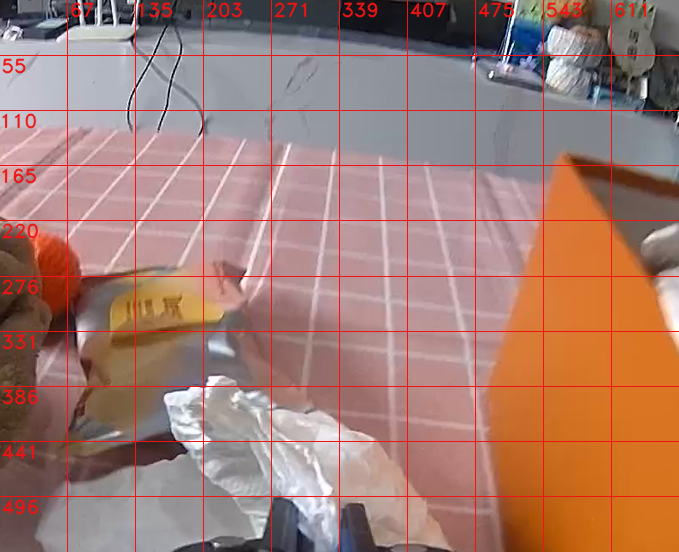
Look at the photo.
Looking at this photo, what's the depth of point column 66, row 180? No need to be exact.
Maybe 0.44 m.
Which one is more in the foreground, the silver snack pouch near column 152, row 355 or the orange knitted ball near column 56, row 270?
The nearer one is the silver snack pouch.
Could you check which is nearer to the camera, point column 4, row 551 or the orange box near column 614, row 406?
I'd say the orange box near column 614, row 406.
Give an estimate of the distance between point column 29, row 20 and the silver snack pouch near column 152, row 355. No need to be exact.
It's about 1.80 m.
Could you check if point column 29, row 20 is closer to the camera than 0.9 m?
Nope.
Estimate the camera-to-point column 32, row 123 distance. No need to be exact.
Looks like 1.52 m.
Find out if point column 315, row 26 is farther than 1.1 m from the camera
Yep.
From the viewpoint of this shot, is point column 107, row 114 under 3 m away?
Yep.
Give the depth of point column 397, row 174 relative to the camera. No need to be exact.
Close to 0.51 m.
